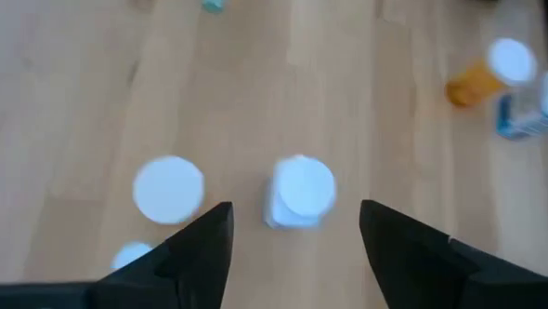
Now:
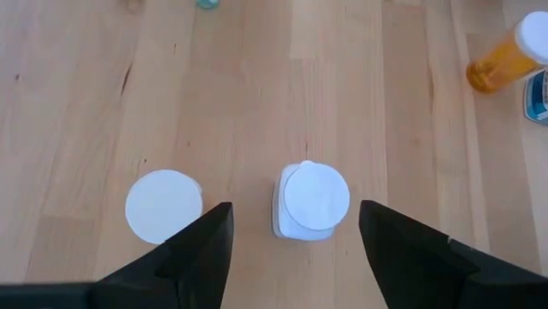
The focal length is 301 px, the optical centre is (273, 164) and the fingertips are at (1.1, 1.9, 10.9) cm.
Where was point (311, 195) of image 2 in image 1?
[303, 186]
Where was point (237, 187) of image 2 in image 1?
[234, 176]
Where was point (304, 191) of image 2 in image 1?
[298, 182]
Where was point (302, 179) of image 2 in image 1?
[296, 171]
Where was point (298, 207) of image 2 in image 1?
[292, 196]
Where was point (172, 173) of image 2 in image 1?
[177, 159]
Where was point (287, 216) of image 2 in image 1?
[281, 203]
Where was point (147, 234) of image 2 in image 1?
[154, 213]
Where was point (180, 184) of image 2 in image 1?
[185, 170]
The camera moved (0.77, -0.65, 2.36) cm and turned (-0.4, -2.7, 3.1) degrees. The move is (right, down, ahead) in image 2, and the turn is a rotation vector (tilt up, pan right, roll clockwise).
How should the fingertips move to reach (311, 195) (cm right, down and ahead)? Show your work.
In image 1: (303, 186)
Lens distortion: small
Without the rotation = (303, 186) rotated by (0.4, 2.7, -3.1) degrees = (318, 182)
Parallax in y = 182 - 195 = -13 px
Pixels from centre = 182 - 164 = 18 px
Depth = (focal length * move down - pixels from centre * move ahead) / parallax = (301 * (-0.65) - 18 * 2.36) / (-13) = (-195.65 - 42.48) / (-13) = -238.13 / (-13) = 18.3 cm
Right of the camera = (x - centre x) * depth / focal length = (311 - 273) * 18.3 / 301 = 2.3 cm
Down from the camera = (y - centre y) * depth / focal length = (195 - 164) * 18.3 / 301 = 1.9 cm
Offset = (right, down, depth) - fingertips = (2.3, 1.9, 18.3) - (1.1, 1.9, 10.9) = (1.2, 0.0, 7.4) cm
Between the fingers? no
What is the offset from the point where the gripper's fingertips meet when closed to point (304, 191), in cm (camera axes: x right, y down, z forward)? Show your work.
In image 1: (298, 182)
Lens distortion: small
Without the rotation = (298, 182) rotated by (0.4, 2.7, -3.1) degrees = (313, 178)
Parallax in y = 178 - 191 = -13 px
Pixels from centre = 178 - 164 = 14 px
Depth = (focal length * move down - pixels from centre * move ahead) / parallax = (301 * (-0.65) - 14 * 2.36) / (-13) = (-195.65 - 33.04) / (-13) = -228.69 / (-13) = 17.6 cm
Right of the camera = (x - centre x) * depth / focal length = (304 - 273) * 17.6 / 301 = 1.8 cm
Down from the camera = (y - centre y) * depth / focal length = (191 - 164) * 17.6 / 301 = 1.6 cm
Offset = (right, down, depth) - fingertips = (1.8, 1.6, 17.6) - (1.1, 1.9, 10.9) = (0.7, -0.3, 6.7) cm
Between the fingers? no
